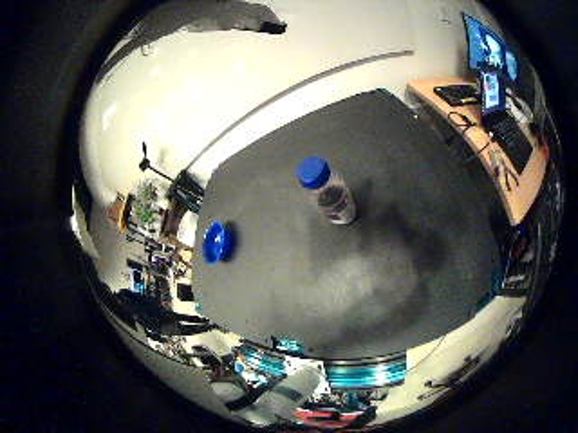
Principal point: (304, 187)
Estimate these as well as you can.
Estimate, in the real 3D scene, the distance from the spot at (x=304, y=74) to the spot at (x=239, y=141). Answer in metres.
0.539 metres.

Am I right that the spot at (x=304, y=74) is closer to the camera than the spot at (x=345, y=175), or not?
Nope.

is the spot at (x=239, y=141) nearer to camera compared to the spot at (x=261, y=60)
Nope.

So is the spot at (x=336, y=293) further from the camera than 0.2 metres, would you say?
Yep.

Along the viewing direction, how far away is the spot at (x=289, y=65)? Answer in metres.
0.487 metres.

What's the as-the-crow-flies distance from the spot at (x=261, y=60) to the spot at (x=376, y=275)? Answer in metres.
0.828 metres.

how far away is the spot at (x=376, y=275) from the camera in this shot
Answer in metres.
0.233 metres.

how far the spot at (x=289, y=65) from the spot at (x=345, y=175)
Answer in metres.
0.542 metres.

